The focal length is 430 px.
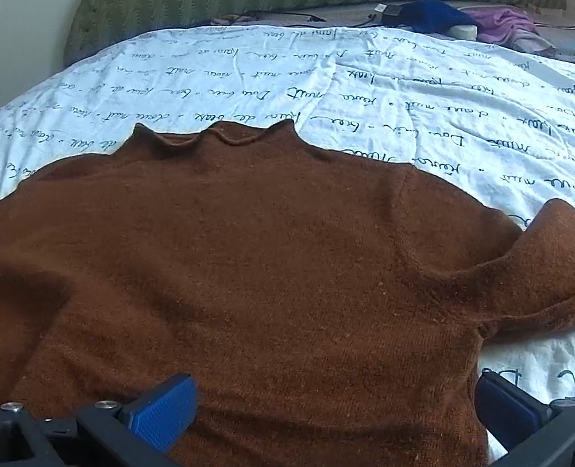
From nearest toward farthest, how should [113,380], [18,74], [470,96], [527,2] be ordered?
[113,380]
[470,96]
[18,74]
[527,2]

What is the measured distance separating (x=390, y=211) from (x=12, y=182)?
1.227 ft

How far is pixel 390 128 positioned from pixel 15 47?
106.8cm

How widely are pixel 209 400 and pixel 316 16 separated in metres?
1.183

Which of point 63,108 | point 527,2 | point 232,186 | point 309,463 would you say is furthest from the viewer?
point 527,2

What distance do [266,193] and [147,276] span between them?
4.19 inches

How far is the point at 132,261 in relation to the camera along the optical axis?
10.42 inches

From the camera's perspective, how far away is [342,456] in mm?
153

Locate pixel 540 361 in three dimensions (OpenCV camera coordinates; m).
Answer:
(0.126, 0.062, 0.181)

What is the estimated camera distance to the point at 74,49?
972 millimetres

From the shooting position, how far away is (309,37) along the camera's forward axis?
2.017ft

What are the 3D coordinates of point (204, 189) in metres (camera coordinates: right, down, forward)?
(-0.063, -0.034, 0.322)

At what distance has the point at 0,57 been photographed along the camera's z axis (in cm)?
90.4

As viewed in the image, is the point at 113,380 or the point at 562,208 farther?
the point at 562,208

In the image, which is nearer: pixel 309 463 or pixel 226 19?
pixel 309 463

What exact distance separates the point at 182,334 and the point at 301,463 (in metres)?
0.095

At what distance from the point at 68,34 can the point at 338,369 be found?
1177mm

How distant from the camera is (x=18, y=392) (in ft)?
0.541

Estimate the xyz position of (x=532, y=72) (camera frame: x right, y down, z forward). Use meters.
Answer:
(0.337, -0.240, 0.508)

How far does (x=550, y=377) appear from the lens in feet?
0.566

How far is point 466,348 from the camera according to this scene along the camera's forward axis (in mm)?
179

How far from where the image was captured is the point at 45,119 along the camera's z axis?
48.1 cm

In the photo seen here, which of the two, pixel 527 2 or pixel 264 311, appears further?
pixel 527 2
